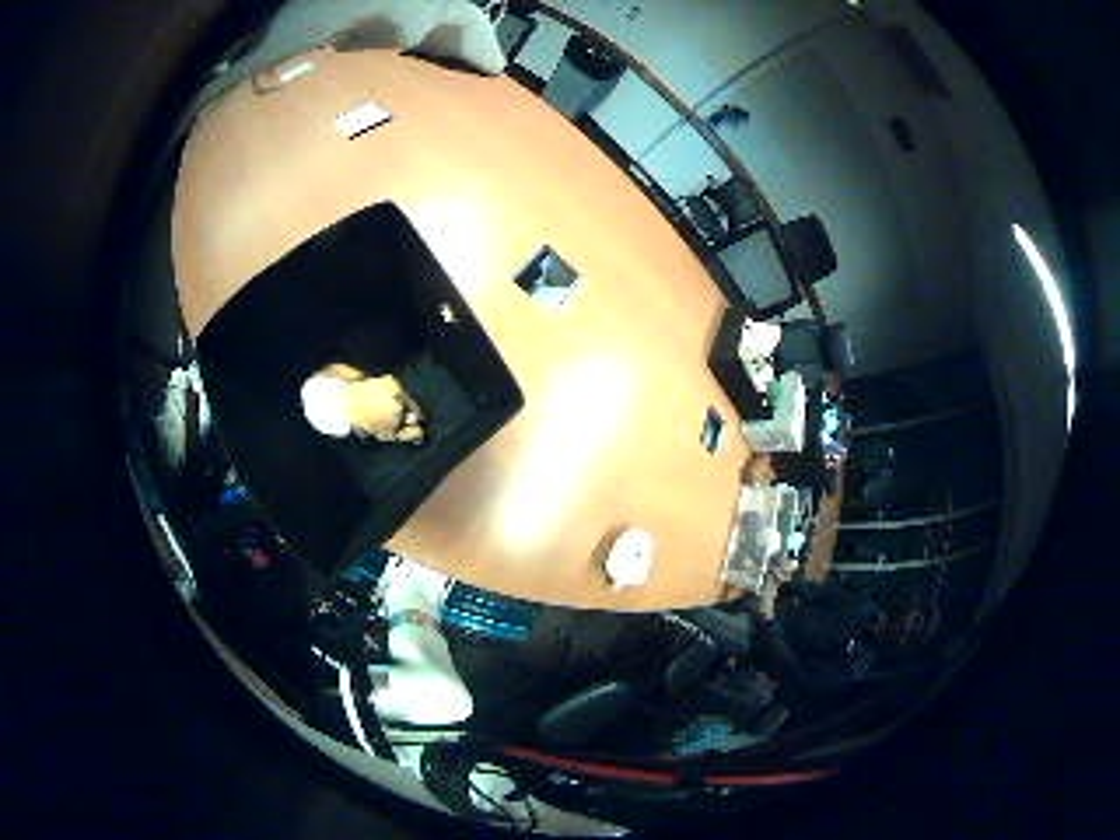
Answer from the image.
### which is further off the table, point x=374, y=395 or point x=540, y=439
Point x=374, y=395

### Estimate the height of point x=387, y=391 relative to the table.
12.3 cm

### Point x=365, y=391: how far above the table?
11.1 cm

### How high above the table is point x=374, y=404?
11.3 cm

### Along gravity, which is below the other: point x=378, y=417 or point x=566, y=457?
Point x=566, y=457

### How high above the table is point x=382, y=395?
12.0 cm

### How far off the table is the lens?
54.7 cm

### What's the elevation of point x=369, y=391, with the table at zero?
11.4 cm

